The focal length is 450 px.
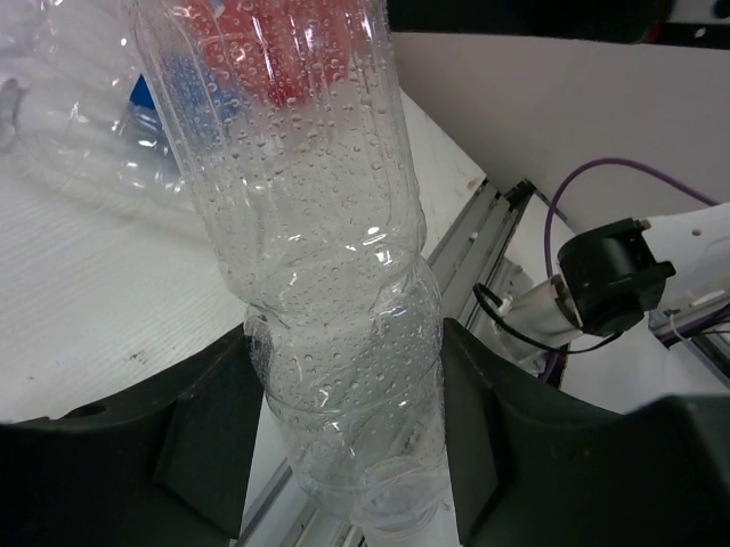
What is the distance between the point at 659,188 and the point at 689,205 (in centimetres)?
4.7

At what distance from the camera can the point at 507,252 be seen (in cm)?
58.2

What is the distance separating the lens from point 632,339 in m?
0.656

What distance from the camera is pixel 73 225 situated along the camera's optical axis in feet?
0.964

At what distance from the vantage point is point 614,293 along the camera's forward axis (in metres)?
0.362

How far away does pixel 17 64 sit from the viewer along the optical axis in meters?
0.332

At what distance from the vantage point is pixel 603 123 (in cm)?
62.4

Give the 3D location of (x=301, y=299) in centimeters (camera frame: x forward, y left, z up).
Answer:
(10.1, 1.5, -0.4)

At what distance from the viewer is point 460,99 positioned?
2.288ft

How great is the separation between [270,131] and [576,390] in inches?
20.53

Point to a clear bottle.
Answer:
[314,228]

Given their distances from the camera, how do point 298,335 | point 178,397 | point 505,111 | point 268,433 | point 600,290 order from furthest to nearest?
point 505,111
point 600,290
point 268,433
point 298,335
point 178,397

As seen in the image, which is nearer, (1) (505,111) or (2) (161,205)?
(2) (161,205)

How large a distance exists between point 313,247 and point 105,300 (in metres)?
0.239

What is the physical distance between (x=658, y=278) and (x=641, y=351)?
36.9cm

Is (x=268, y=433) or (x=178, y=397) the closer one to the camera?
(x=178, y=397)

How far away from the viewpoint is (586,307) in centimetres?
38.5

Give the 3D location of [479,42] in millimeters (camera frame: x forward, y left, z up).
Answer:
(640, -162, 344)
